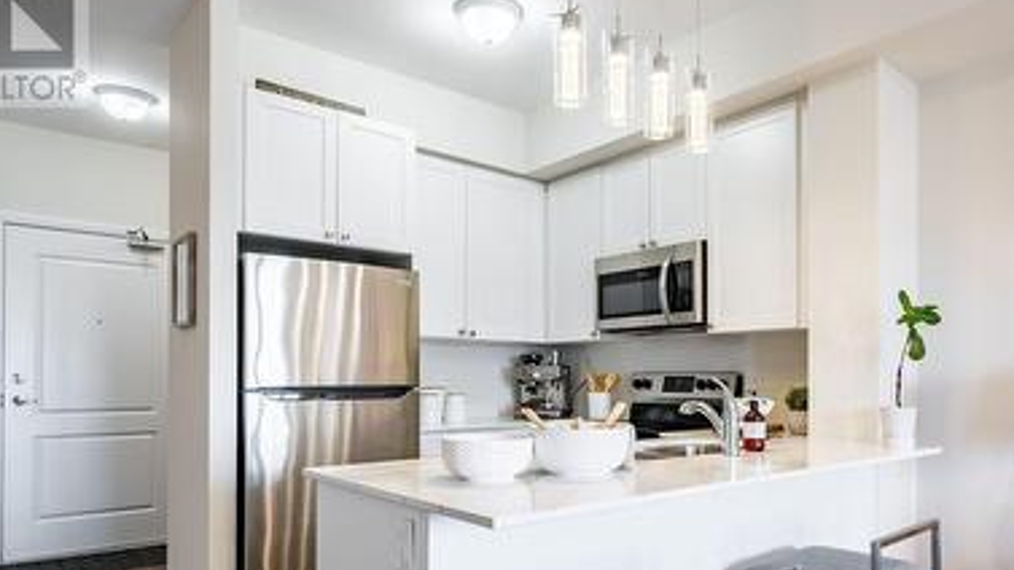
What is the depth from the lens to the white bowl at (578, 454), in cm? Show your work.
Opposite edges: (535, 451), (632, 452)
True size across the view ≈ 22.8 cm
Apparent size = √((632 − 535)² + (452 − 451)²) = 97 px
Focal length ≈ 690 px
Depth = focal length × true size ÷ apparent size = 690 × 22.8 ÷ 97 = 162.2 cm
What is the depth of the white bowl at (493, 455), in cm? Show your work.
Opposite edges: (441, 458), (533, 458)
True size across the view ≈ 20.1 cm
Apparent size = 533 − 441 = 92 px
Depth = focal length × true size ÷ apparent size = 690 × 20.1 ÷ 92 = 150.8 cm
